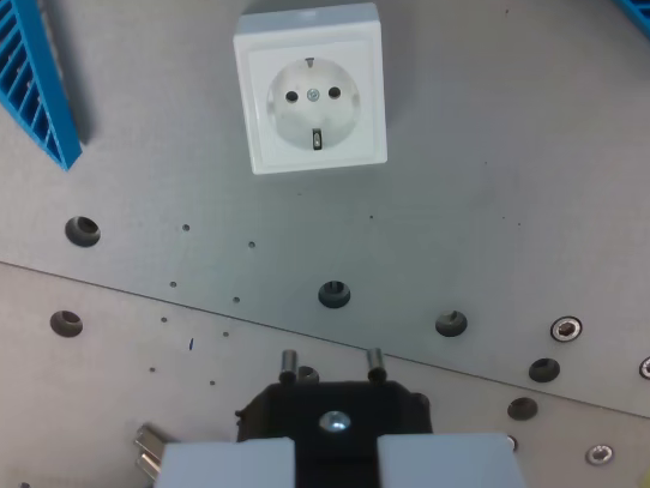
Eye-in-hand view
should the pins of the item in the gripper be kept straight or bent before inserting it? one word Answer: Straight
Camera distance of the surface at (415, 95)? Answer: 359 millimetres
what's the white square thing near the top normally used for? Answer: It's a power socket, used to supply mains electricity to a device plugged into it.
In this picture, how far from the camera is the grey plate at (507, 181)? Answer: 380 millimetres
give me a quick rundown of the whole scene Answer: A gripper with two pale fingers is holding a black two-pin plug at the bottom of the view, and a white wall-type socket sits further up on a grey metal surface. The surface has a diagonal seam, several holes and some bolts. Parts of blue slatted items show in the top corners, and there are shiny metal cylinders at the lower left.
